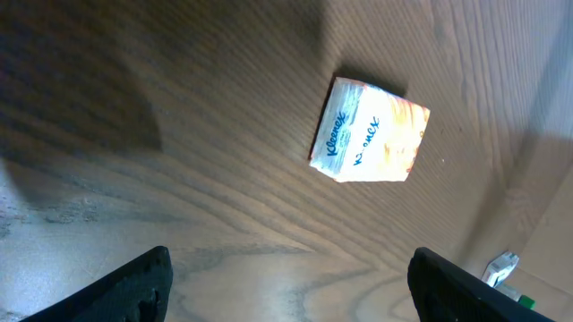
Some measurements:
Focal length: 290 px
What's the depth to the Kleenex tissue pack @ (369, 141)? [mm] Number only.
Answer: 157
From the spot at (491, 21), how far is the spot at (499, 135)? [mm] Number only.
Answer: 171
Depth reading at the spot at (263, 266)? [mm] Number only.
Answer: 186
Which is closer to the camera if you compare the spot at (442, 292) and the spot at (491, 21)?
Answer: spot at (442, 292)
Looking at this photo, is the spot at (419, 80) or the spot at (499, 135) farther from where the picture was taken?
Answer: spot at (499, 135)
